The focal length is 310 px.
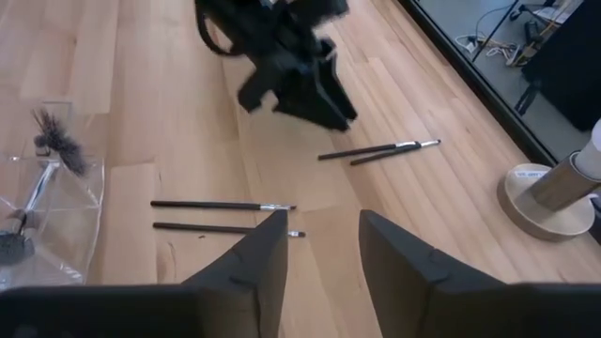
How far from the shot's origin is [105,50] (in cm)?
40.5

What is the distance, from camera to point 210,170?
326mm

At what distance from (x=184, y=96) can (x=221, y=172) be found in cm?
12.5

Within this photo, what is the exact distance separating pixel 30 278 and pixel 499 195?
479 millimetres

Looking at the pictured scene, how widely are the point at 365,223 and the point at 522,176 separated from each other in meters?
0.371

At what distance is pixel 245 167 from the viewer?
1.101 ft

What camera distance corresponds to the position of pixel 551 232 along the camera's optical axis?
0.331 meters

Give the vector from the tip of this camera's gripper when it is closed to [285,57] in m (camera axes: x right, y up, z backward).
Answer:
(-0.020, 0.110, -0.137)

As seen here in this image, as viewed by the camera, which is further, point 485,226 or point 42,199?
point 485,226

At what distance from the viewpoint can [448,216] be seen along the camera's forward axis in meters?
0.344

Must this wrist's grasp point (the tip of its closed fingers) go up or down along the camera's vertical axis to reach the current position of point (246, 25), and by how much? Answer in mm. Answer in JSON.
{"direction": "up", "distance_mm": 156}

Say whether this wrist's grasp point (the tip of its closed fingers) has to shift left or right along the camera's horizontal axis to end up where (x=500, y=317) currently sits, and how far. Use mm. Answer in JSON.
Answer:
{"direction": "right", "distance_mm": 19}

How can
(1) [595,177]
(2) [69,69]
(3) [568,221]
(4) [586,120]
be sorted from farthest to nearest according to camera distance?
(4) [586,120] → (2) [69,69] → (3) [568,221] → (1) [595,177]

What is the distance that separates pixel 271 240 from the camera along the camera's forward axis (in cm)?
7.7

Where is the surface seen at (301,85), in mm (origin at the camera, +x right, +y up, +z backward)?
(4, 80, -286)

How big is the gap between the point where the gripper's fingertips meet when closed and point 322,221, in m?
0.208

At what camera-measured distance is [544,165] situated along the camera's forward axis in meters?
0.403

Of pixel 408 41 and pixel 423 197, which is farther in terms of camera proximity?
pixel 408 41

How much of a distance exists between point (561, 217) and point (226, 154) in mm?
381

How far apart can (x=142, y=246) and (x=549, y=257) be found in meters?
0.423

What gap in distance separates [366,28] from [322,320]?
49.0cm

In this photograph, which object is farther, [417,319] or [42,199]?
[42,199]

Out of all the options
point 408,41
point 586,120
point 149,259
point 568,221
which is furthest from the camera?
point 586,120

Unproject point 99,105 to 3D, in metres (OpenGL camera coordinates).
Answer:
(-0.230, 0.076, -0.351)

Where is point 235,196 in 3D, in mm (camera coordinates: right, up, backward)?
(-64, -26, -313)

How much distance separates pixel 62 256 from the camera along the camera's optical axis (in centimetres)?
25.5

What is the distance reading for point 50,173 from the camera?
0.294 m
